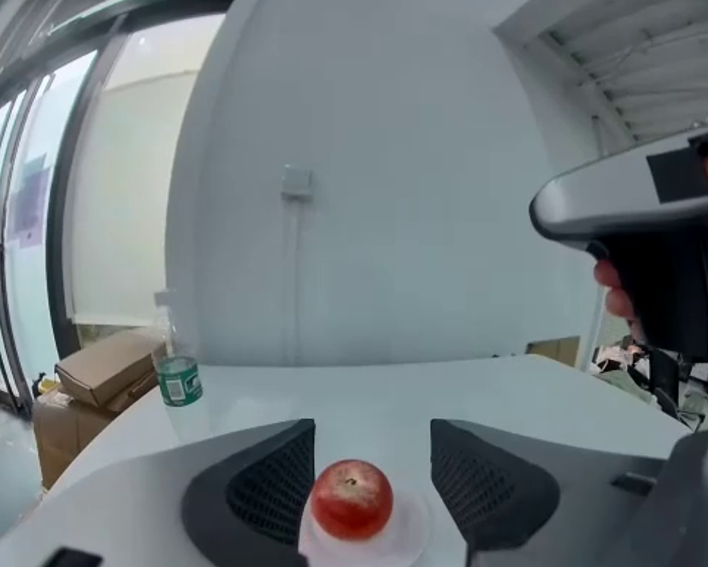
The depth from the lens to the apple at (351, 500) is 5.2 in.
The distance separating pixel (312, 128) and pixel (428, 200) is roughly 16.5 in.
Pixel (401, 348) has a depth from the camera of 28.1 in.
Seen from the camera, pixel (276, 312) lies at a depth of 24.7 in.
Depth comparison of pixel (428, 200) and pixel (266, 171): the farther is pixel (428, 200).
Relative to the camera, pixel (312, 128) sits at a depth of 23.6 in.
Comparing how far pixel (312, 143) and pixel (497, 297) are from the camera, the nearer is pixel (312, 143).
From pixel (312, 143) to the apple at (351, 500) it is 30.0 in.
